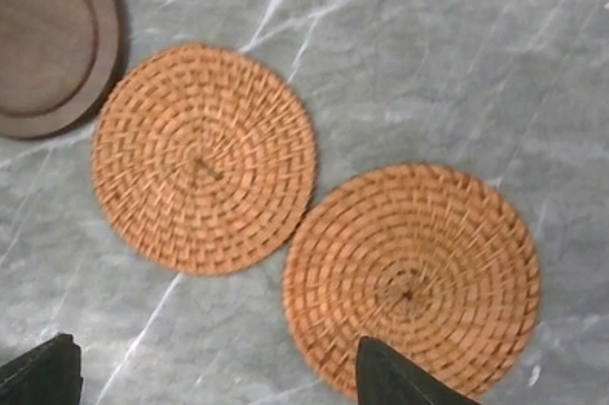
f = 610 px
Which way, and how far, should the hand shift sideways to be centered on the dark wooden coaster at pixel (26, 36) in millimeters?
Left by 88mm.
